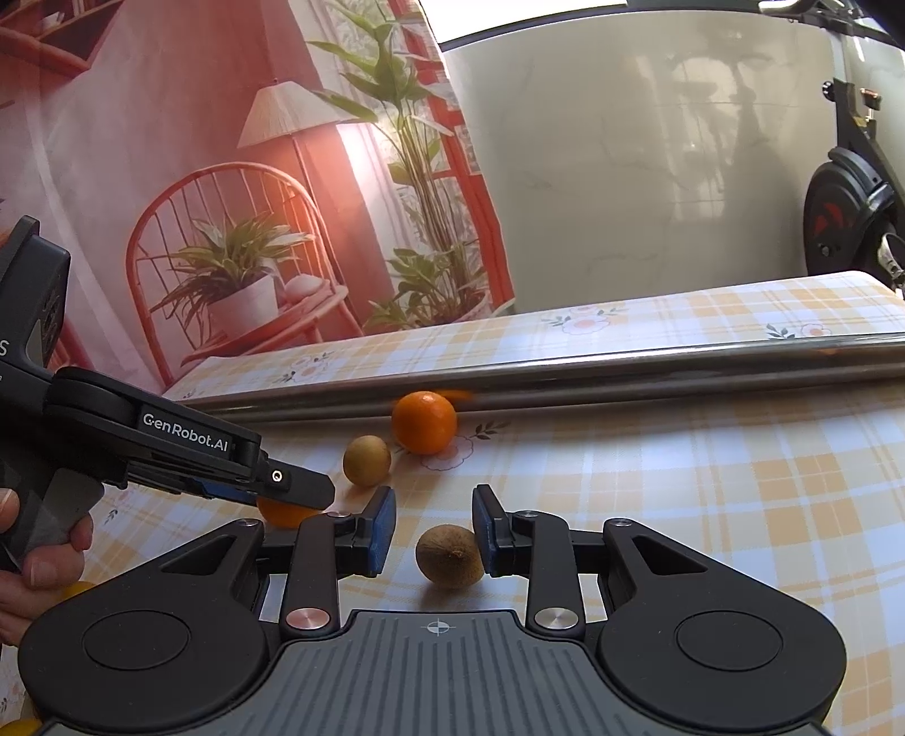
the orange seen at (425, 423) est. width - 4 centimetres
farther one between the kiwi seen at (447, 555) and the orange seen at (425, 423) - The orange
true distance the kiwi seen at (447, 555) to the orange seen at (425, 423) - 10 centimetres
